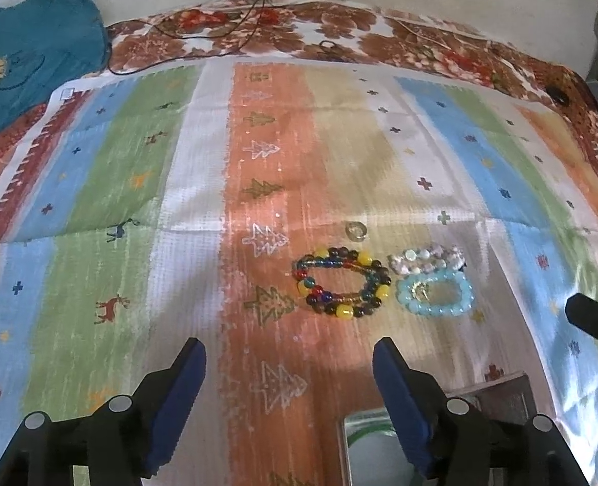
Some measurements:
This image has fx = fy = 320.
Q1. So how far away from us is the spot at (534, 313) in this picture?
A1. 254 millimetres.

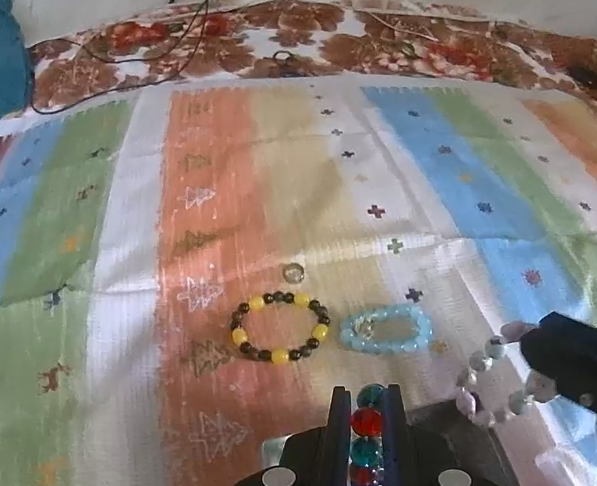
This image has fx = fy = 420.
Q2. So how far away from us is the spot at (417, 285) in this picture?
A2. 362 millimetres.

